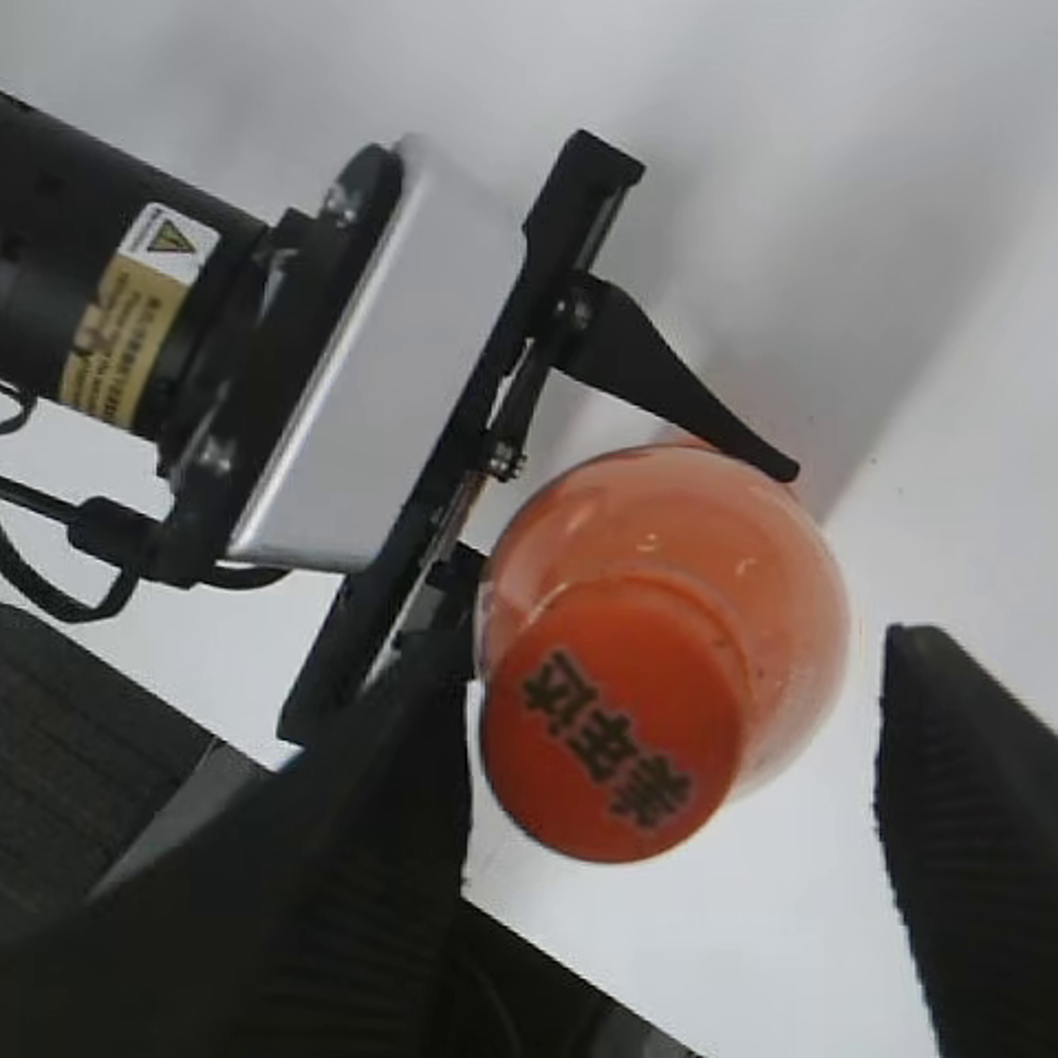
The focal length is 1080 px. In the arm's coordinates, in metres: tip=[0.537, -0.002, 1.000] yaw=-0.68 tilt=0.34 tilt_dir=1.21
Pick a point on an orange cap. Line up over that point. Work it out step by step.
Orange cap: at (618, 695)
Spot straight below the gripper: (678, 715)
Error right in the picture ≈ -0.005 m
Error up in the picture ≈ 0.005 m
Picture right, in the arm's axes = (cos(yaw), sin(yaw)) = (cos(-0.68), sin(-0.68)) = (0.778, -0.629)
Picture up, in the arm's axes = (-sin(yaw), cos(yaw)) = (0.629, 0.778)
Move = error right · picture right + error up · picture up = -0.005 · (0.778, -0.629) + 0.005 · (0.629, 0.778) = (-0.001, 0.007) m
New position = tip + move = (0.537, -0.002) + (-0.001, 0.007) = (0.536, 0.005) m
Distance to move = √((-0.001)² + 0.007²) = 0.007 m
Lined up to begin with (within 0.02 m)? 0.007 < 0.02, so yes
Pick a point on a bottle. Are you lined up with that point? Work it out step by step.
Bottle: at (666, 616)
Spot straight below the gripper: (678, 715)
Error right in the picture ≈ -0.001 m
Error up in the picture ≈ 0.012 m
Picture right, in the arm's axes = (cos(yaw), sin(yaw)) = (cos(-0.68), sin(-0.68)) = (0.778, -0.629)
Picture up, in the arm's axes = (-sin(yaw), cos(yaw)) = (0.629, 0.778)
Move = error right · picture right + error up · picture up = -0.001 · (0.778, -0.629) + 0.012 · (0.629, 0.778) = (0.007, 0.010) m
New position = tip + move = (0.537, -0.002) + (0.007, 0.010) = (0.544, 0.008) m
Distance to move = √(0.007² + 0.010²) = 0.012 m
Lined up (within 0.02 m)? 0.012 < 0.02, so yes
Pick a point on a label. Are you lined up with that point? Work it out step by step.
Label: at (166, 247)
Spot straight below the gripper: (678, 715)
Error right in the picture ≈ -0.114 m
Error up in the picture ≈ 0.065 m
Picture right, in the arm's axes = (cos(yaw), sin(yaw)) = (cos(-0.68), sin(-0.68)) = (0.778, -0.629)
Picture up, in the arm's axes = (-sin(yaw), cos(yaw)) = (0.629, 0.778)
Move = error right · picture right + error up · picture up = -0.114 · (0.778, -0.629) + 0.065 · (0.629, 0.778) = (-0.048, 0.122) m
New position = tip + move = (0.537, -0.002) + (-0.048, 0.122) = (0.489, 0.120) m
Distance to move = √((-0.048)² + 0.122²) = 0.131 m
Lined up (within 0.02 m)? 0.131 ≥ 0.02, so no
